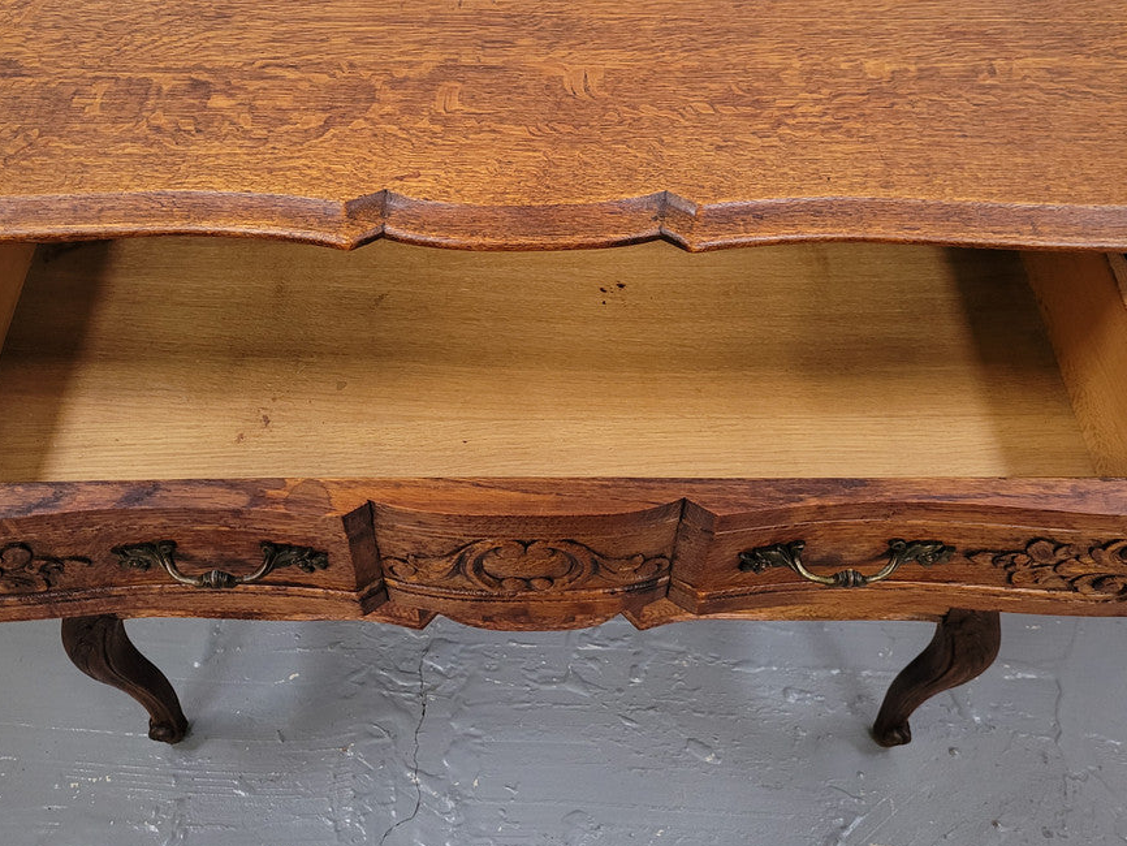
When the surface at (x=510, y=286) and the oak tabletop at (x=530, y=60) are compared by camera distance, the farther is the surface at (x=510, y=286).
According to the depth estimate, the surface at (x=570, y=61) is 93.5 cm from the camera.
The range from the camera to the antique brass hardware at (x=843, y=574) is 91.5 cm.
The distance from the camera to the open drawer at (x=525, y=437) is 101.6 cm.
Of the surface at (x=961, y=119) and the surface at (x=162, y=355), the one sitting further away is the surface at (x=162, y=355).
